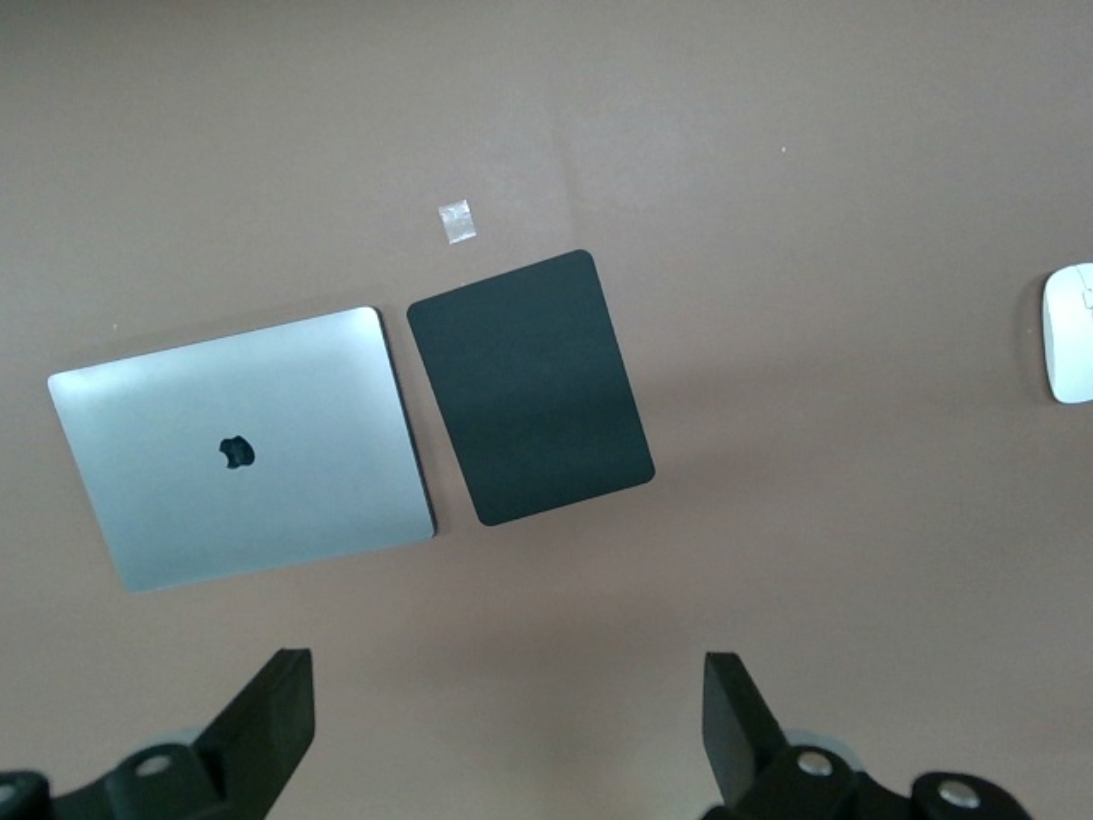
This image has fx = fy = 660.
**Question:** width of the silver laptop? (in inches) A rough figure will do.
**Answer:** 8

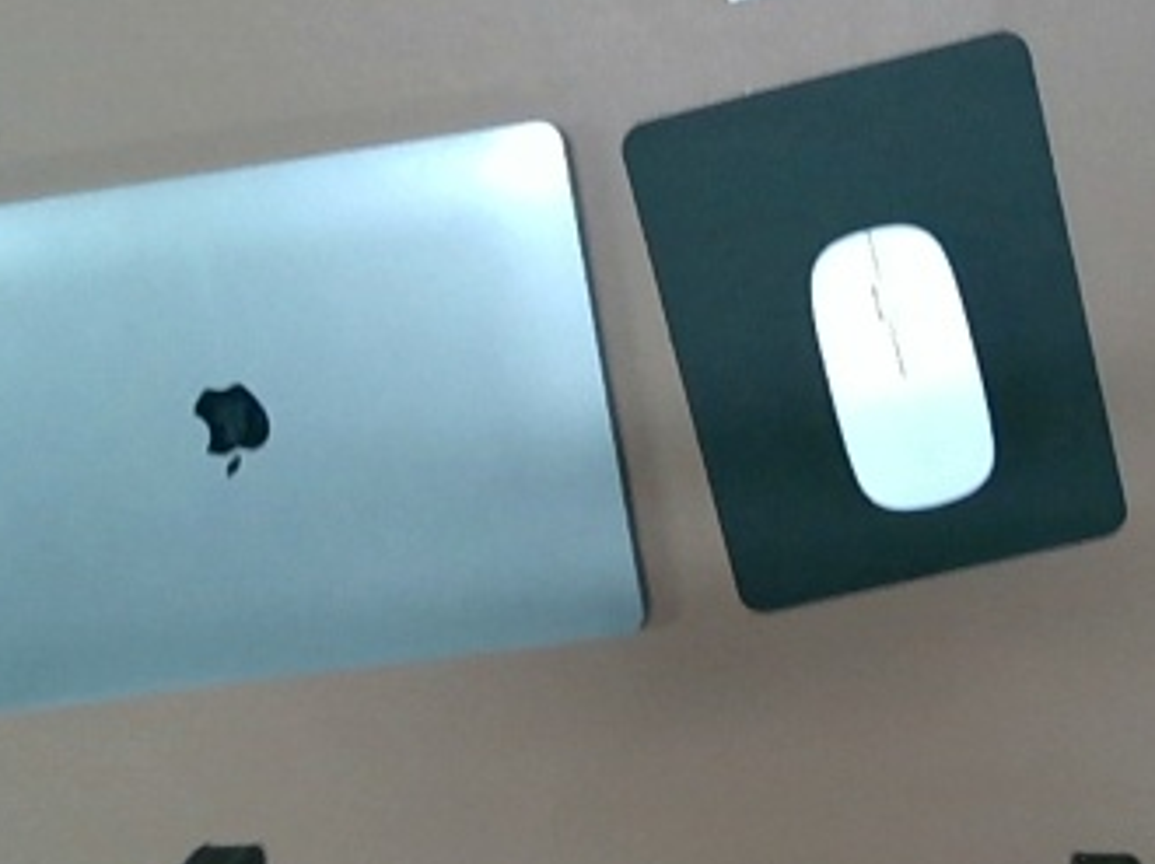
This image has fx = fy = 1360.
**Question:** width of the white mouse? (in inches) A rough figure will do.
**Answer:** 2

